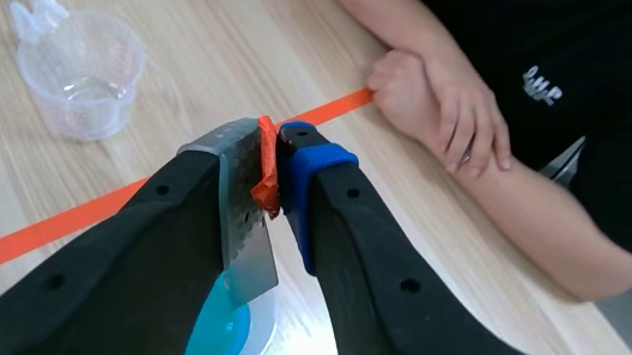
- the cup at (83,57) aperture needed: 9.3 centimetres
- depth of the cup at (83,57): 43.1 centimetres
